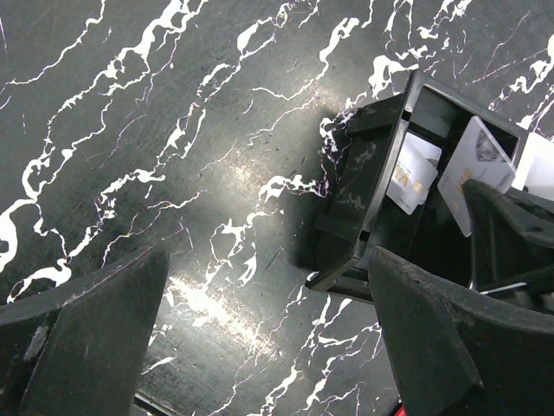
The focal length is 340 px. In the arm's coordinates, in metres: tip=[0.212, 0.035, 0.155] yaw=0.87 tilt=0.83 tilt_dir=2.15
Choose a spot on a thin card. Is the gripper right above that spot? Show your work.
Thin card: at (479, 159)
Spot straight below the gripper: (219, 219)
Error right in the image ≈ 0.168 m
Error up in the image ≈ 0.047 m
Image right, in the arm's axes = (cos(yaw), sin(yaw)) = (cos(0.87), sin(0.87)) = (0.645, 0.764)
Image up, in the arm's axes = (-sin(yaw), cos(yaw)) = (-0.764, 0.645)
Move = error right × image right + error up × image up = 0.168 × (0.645, 0.764) + 0.047 × (-0.764, 0.645) = (0.072, 0.159) m
New position = tip + move = (0.212, 0.035) + (0.072, 0.159) = (0.284, 0.194) m
Distance to move = √(0.072² + 0.159²) = 0.175 m
Lined up (within 0.02 m)? 0.175 ≥ 0.02, so no
